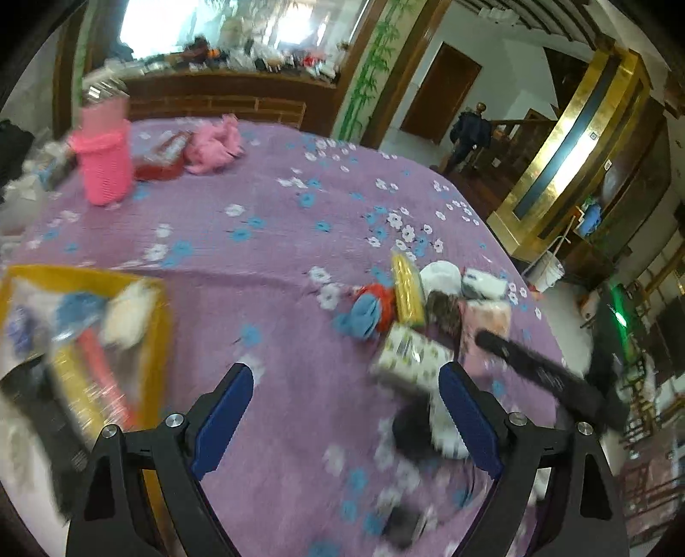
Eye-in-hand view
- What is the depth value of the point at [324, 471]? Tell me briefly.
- Roughly 166 millimeters.
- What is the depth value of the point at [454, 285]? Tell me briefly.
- Roughly 319 millimeters.
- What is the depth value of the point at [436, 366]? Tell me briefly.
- Roughly 231 millimeters.
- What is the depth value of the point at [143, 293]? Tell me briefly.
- Roughly 151 millimeters.
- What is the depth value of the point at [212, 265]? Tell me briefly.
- Roughly 243 millimeters.
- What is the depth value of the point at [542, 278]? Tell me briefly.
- Roughly 2162 millimeters.
